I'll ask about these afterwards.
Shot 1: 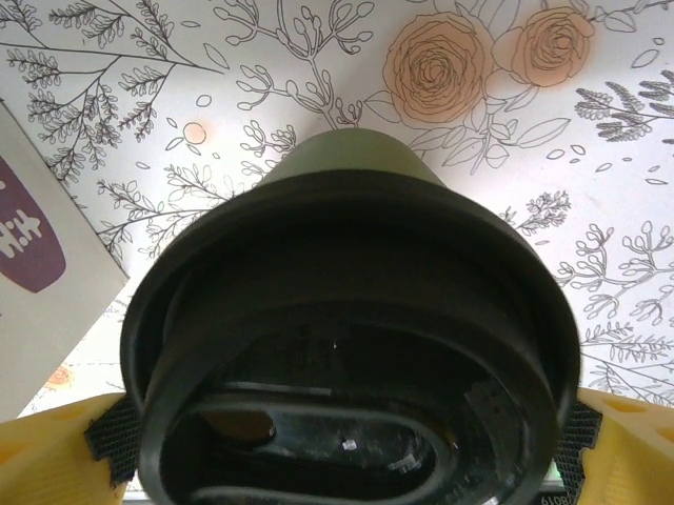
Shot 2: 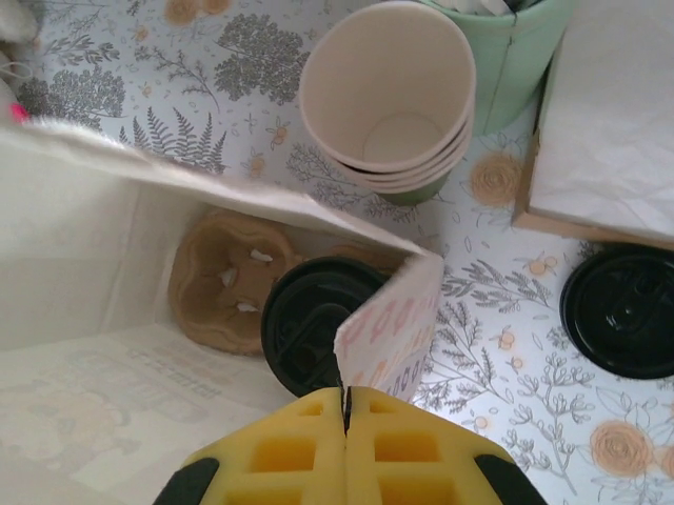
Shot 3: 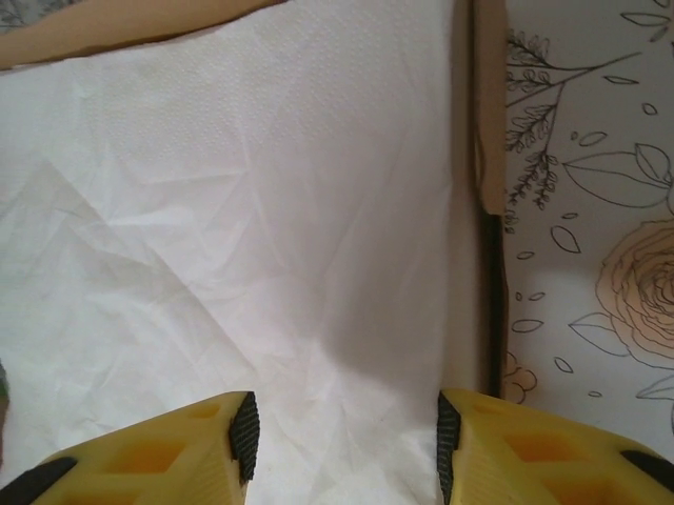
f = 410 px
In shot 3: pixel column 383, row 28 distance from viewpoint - 4 inches.
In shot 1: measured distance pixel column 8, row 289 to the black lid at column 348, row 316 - 6 inches.
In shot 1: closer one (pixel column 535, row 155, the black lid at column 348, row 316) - The black lid at column 348, row 316.
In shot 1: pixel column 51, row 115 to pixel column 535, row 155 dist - 8 inches.
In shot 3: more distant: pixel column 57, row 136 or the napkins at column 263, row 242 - Pixel column 57, row 136.
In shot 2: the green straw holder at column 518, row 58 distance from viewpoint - 9 inches.
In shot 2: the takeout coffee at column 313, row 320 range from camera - 9 inches.
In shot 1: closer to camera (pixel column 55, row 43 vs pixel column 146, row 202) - Pixel column 55, row 43.
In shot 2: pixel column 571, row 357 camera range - 12 inches.
